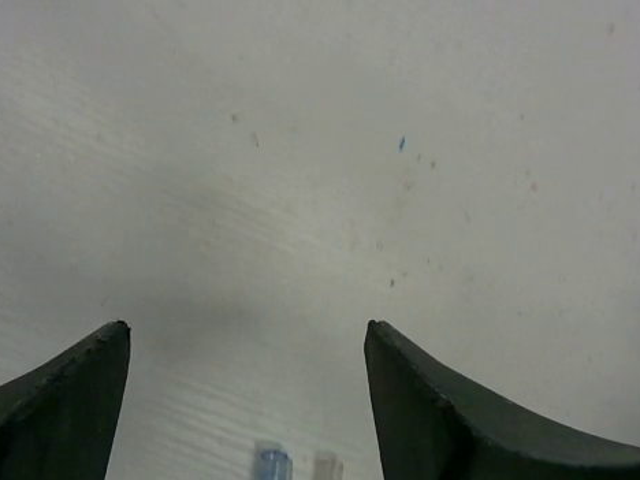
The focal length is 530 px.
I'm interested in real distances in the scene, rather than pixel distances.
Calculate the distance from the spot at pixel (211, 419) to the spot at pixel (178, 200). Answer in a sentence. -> The actual distance between the spot at pixel (211, 419) and the spot at pixel (178, 200) is close to 93 mm.
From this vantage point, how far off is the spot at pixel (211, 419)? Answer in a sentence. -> The depth of the spot at pixel (211, 419) is 222 mm.
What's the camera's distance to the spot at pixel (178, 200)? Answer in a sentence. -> The distance between the lens and the spot at pixel (178, 200) is 218 mm.
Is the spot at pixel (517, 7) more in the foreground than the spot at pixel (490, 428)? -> no
